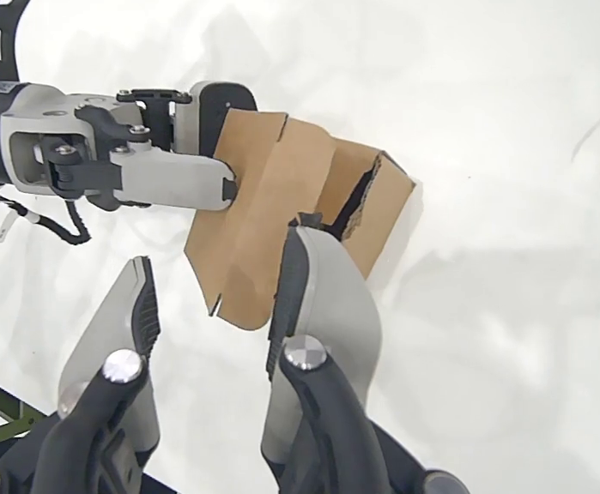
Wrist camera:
From where this photo was taken, how far away is point (451, 361) (cm)?

25.1

Please tell me the depth of point (496, 57) as seen from the camera. (Unit: cm)

23.7

how far is point (496, 57) from point (451, 361) in real life
(Unit: cm)

16.9

Could you figure out which of point (491, 93) and point (128, 340) is farther away?

point (491, 93)

Point (491, 93) from point (128, 340), distance (cm)?

23.0

How much is the distance from point (424, 149) to point (97, 32) (cm)?

31.2

